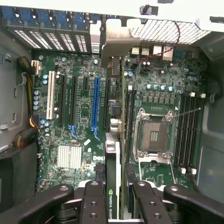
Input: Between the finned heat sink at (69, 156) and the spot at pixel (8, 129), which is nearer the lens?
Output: From the camera's viewpoint, the closer of the spot at pixel (8, 129) and the finned heat sink at (69, 156) is the spot at pixel (8, 129).
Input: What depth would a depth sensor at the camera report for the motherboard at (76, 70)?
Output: Along the camera's viewing axis, the motherboard at (76, 70) is 34 cm out.
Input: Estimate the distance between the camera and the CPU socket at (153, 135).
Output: The CPU socket at (153, 135) appears at a camera distance of 36 cm.
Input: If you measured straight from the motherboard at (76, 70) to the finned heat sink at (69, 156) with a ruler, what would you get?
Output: The distance of the motherboard at (76, 70) from the finned heat sink at (69, 156) is about 16 cm.
